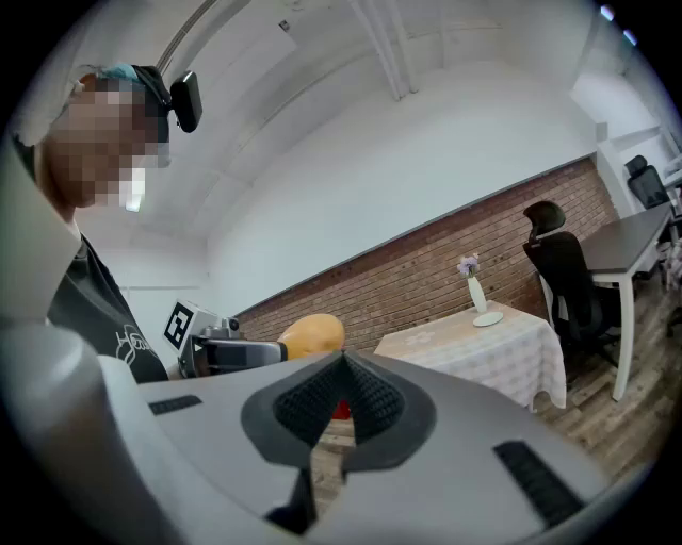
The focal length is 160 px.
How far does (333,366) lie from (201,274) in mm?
3673

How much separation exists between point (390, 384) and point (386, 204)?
1.341m

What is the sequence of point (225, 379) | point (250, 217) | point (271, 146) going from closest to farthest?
point (225, 379)
point (271, 146)
point (250, 217)

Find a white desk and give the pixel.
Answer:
(628, 240)

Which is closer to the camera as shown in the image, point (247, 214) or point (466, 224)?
point (466, 224)

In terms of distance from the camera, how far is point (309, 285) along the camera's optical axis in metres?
1.704

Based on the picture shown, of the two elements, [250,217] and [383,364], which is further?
[250,217]

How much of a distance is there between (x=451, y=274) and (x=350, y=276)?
0.867m

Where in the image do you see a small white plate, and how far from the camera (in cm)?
(487,316), 65.0 cm

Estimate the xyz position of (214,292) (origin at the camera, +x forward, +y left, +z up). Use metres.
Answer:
(2.507, 2.376, -0.363)

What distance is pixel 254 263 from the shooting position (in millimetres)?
1939

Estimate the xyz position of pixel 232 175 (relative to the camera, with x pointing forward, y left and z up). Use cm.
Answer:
(177.1, 152.8, 135.5)

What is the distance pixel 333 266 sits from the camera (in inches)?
56.88

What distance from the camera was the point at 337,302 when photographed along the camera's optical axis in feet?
5.100

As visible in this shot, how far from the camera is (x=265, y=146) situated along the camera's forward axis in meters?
1.591

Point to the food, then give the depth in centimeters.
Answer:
[312,334], 16.2 centimeters

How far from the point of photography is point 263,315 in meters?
2.053

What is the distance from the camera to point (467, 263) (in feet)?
2.576

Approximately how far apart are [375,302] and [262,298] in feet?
4.470

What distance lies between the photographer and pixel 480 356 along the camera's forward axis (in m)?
0.422
